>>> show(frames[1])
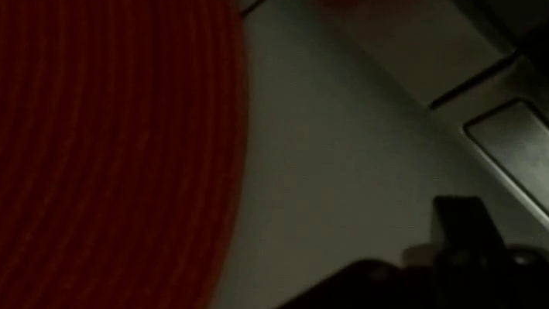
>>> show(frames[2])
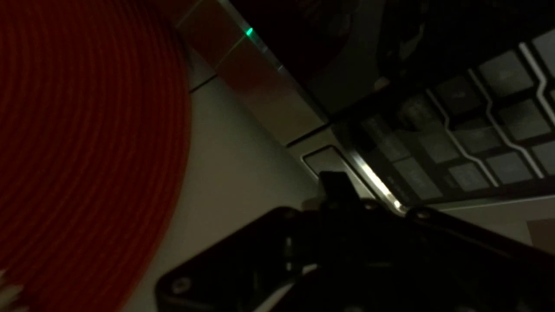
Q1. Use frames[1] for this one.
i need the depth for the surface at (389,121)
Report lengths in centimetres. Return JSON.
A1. {"estimate_cm": 20.9}

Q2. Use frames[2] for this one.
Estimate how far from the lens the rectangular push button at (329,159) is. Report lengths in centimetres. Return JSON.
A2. {"estimate_cm": 19.1}

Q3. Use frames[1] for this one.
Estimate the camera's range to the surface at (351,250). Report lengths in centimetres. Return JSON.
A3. {"estimate_cm": 18.7}

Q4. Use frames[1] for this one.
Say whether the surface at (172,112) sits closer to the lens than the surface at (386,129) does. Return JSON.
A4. {"estimate": true}

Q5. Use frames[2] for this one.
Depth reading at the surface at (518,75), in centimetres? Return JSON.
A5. {"estimate_cm": 11.6}

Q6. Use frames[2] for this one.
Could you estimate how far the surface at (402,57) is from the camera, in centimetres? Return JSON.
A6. {"estimate_cm": 13.3}

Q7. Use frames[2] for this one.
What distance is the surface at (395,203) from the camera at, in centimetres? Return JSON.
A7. {"estimate_cm": 18.7}

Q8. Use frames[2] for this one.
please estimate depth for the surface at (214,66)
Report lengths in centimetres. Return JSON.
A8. {"estimate_cm": 18.7}

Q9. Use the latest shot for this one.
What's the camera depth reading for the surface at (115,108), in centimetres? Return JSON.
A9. {"estimate_cm": 17.1}

